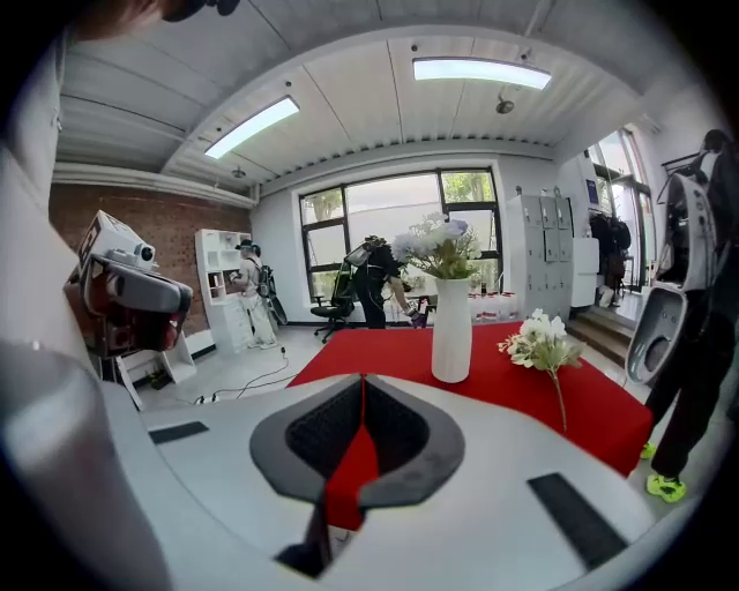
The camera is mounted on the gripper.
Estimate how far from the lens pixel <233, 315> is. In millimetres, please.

approx. 2243 millimetres

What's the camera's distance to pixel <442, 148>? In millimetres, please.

approx. 2110 millimetres

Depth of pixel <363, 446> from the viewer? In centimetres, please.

approx. 22.9 centimetres

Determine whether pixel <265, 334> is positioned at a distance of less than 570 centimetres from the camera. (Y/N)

Y

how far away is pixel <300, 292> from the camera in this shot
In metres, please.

approx. 3.292 metres

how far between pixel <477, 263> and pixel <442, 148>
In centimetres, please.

approx. 197.6 centimetres

